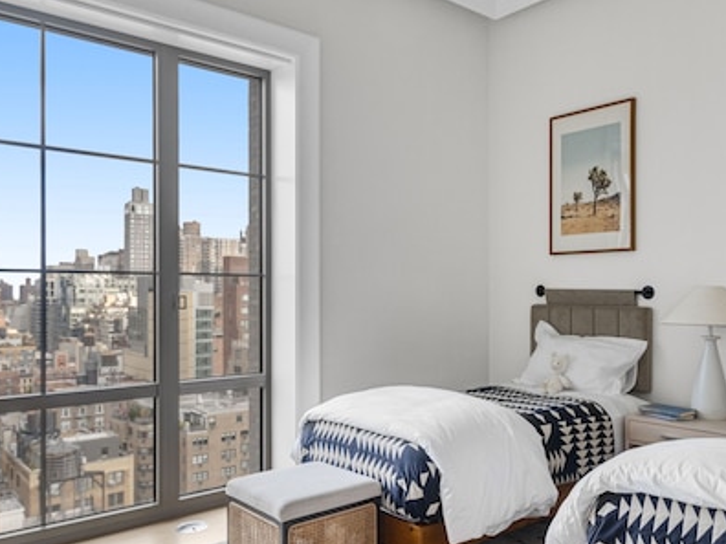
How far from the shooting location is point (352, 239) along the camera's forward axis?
13.1 ft

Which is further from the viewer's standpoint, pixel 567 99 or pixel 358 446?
pixel 567 99

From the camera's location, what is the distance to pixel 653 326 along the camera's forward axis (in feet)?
12.0

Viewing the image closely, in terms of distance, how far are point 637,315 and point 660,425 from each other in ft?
2.70

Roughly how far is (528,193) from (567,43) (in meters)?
0.95

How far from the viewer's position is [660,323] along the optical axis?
3.42 meters

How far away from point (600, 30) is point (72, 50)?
9.26ft

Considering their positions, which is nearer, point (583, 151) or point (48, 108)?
point (48, 108)

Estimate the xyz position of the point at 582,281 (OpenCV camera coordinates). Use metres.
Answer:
(1.33, 0.05, 4.06)

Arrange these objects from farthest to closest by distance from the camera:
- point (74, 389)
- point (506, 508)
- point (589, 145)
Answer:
point (589, 145), point (74, 389), point (506, 508)

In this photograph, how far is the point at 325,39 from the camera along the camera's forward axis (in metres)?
3.92

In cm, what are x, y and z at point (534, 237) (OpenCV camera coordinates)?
(111, -23, 438)

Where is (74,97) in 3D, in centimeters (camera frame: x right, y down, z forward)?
(-133, -81, 342)

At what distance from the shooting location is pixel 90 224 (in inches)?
136

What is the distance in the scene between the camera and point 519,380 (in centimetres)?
391

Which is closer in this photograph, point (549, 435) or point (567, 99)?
point (549, 435)

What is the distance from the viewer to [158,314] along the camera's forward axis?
3.57m

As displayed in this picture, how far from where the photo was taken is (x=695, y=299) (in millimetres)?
3067

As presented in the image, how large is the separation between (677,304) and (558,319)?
35.0 inches

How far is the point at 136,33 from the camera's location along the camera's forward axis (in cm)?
349

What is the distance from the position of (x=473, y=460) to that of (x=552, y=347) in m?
1.49

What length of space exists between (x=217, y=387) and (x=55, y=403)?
772 millimetres

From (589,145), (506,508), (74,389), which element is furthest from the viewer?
(589,145)
